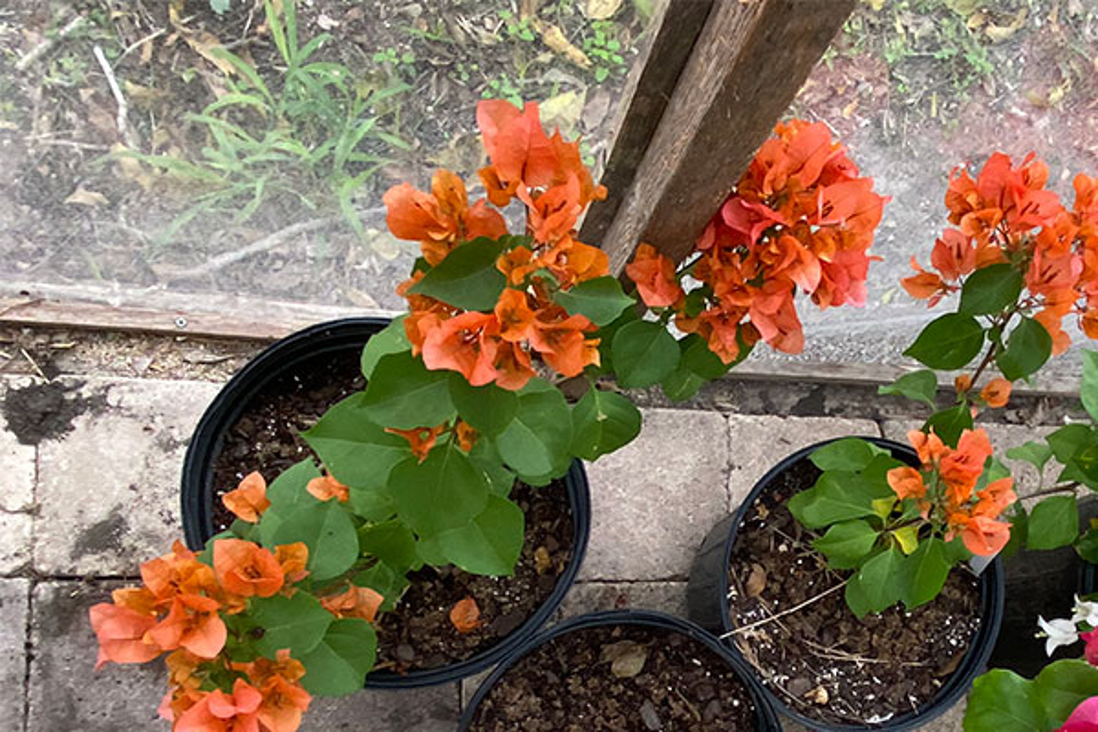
Give an estimate of the overall length of the plant stem near (784, 612). (in mm) Reply in plain English.
About 107 millimetres, I think.
Is the breadth of the orange bract cluster near (520, 266) smaller than 72 millimetres?
nope
Let's figure out how wide the black plastic pot near (302, 359) is. (in mm) Reply in plain English.
286 millimetres, roughly.
Could you tell me the width of the pot with dark soil near (432, 593)? (in mm) Reply in plain English.
Maybe 290 millimetres.
